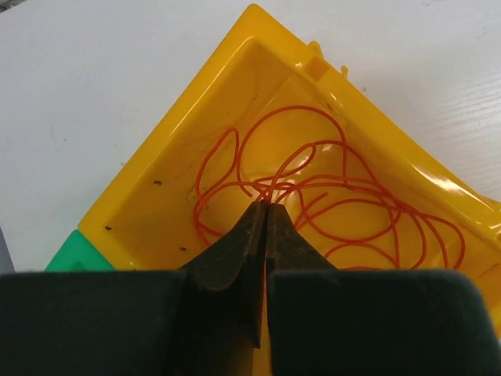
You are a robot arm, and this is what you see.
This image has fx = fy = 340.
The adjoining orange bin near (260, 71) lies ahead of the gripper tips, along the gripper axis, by 0.052 metres.
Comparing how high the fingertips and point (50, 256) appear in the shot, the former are higher.
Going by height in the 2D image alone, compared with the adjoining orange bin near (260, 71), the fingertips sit lower.
